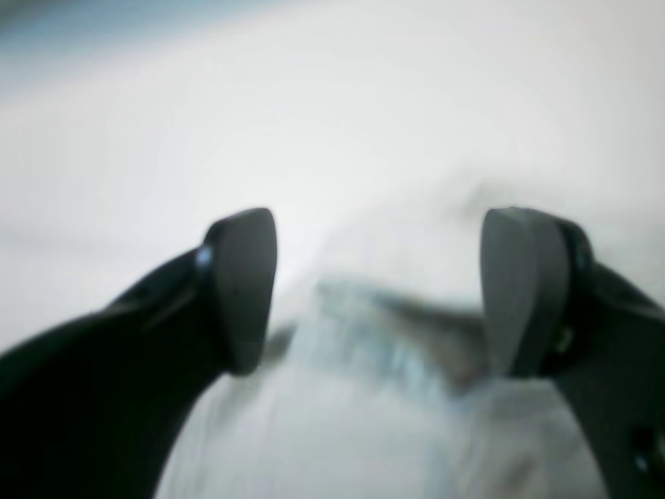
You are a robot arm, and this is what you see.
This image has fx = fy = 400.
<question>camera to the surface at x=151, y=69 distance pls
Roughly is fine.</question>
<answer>390 mm.</answer>
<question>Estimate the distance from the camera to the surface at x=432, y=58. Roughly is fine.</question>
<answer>323 mm.</answer>
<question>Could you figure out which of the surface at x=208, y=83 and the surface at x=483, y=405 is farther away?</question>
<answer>The surface at x=208, y=83.</answer>
